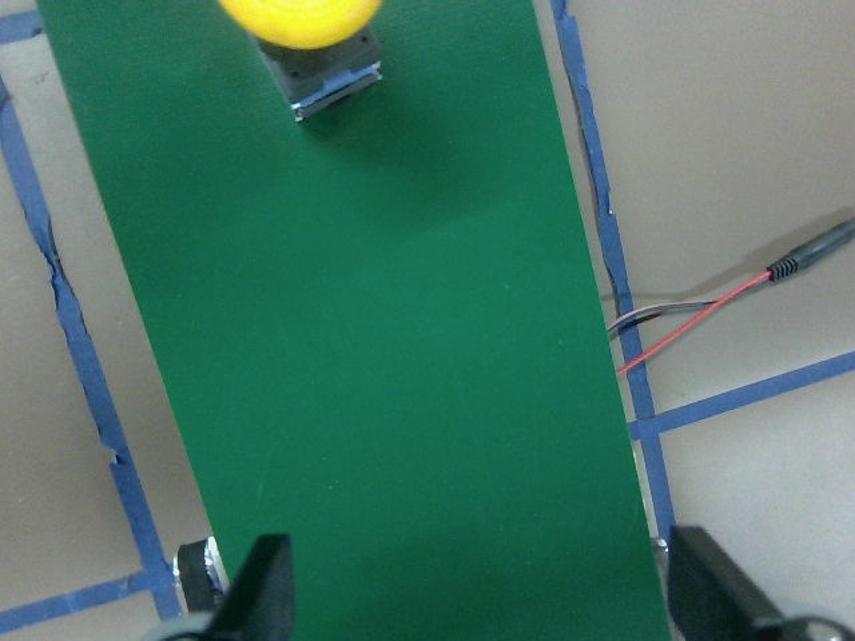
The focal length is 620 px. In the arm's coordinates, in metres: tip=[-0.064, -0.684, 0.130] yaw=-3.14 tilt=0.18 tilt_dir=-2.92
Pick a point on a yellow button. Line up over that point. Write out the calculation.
Yellow button: at (286, 23)
Spot straight below the gripper: (435, 472)
Offset right in the picture ≈ -0.043 m
Offset up in the picture ≈ 0.124 m
Picture right, in the arm's axes = (cos(yaw), sin(yaw)) = (cos(-3.14), sin(-3.14)) = (-1.000, -0.002)
Picture up, in the arm's axes = (-sin(yaw), cos(yaw)) = (0.002, -1.000)
Move = offset right × picture right + offset up × picture up = -0.043 × (-1.000, -0.002) + 0.124 × (0.002, -1.000) = (0.043, -0.124) m
New position = tip + move = (-0.064, -0.684) + (0.043, -0.124) = (-0.021, -0.808) m
Distance to move = √(0.043² + (-0.124)²) = 0.131 m
Already lined up (within 0.02 m)? 0.131 ≥ 0.02, so no
